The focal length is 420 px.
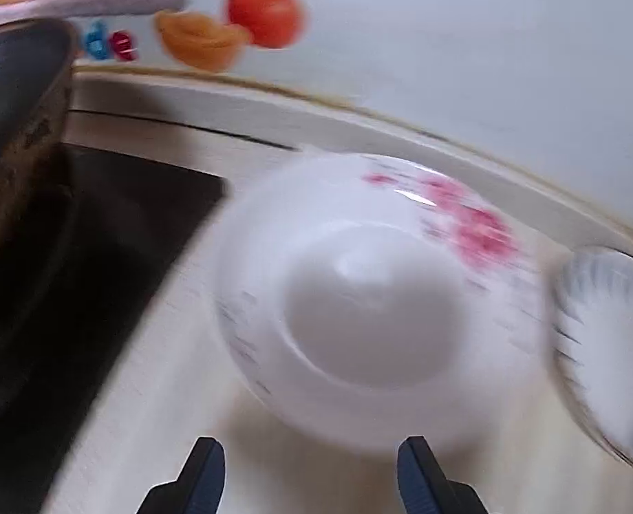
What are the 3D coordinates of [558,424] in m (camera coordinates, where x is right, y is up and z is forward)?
(0.173, -0.111, 0.247)

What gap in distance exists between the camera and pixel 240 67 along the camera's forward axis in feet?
1.143

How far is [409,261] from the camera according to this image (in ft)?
1.027

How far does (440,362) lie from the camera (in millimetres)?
268

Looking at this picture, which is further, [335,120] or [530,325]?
[335,120]

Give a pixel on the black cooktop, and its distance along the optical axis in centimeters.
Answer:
(141, 219), 31.6 centimeters

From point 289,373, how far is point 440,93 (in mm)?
240

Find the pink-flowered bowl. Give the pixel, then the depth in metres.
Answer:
[368, 302], 0.290 metres

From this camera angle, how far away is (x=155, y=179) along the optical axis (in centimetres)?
34.2

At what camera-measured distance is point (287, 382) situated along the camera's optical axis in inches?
9.94

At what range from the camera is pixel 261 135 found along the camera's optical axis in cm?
37.8

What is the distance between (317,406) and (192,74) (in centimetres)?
31.4

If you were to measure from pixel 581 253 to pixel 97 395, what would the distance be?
412 mm

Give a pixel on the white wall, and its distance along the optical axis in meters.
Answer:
(547,40), 0.239 meters

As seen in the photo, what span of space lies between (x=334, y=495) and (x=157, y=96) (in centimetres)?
37.7

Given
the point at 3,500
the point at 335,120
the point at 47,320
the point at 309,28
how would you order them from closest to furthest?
the point at 3,500 → the point at 47,320 → the point at 309,28 → the point at 335,120

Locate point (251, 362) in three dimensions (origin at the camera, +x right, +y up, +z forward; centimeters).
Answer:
(-4.1, -6.5, 25.7)

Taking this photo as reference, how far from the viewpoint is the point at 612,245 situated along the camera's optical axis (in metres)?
0.326

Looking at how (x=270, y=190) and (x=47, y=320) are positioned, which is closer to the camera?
(x=47, y=320)

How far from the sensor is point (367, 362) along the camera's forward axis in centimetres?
26.5
